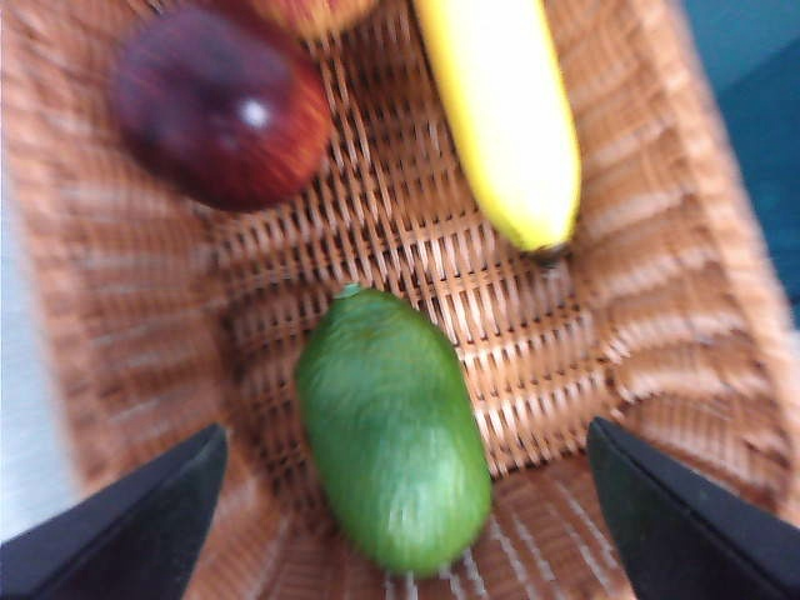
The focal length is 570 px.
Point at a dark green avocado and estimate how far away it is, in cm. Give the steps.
Location: (394, 431)
Opposite edges: (349, 285), (434, 573)
Size in pixels = sqrt((434 - 349)^2 + (573 - 285)^2) = 300 px
Actual size: about 8.9 cm
Distance = focal length * actual size / size in pixels = 570 * 8.9 / 300 = 16.9 cm
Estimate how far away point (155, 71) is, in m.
0.162
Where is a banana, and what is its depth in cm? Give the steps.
Location: (503, 113)
Opposite edges: (452, 134), (569, 102)
Size in pixels = sqrt((569 - 452)^2 + (134 - 102)^2) = 121 px
Actual size: about 4.0 cm
Distance = focal length * actual size / size in pixels = 570 * 4.0 / 121 = 18.8 cm
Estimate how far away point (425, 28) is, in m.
0.197
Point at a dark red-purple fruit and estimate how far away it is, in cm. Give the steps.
Location: (221, 105)
Opposite edges: (165, 180), (279, 26)
Size in pixels = sqrt((279 - 165)^2 + (180 - 26)^2) = 192 px
Actual size: about 5.8 cm
Distance = focal length * actual size / size in pixels = 570 * 5.8 / 192 = 17.2 cm
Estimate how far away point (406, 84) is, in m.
0.222
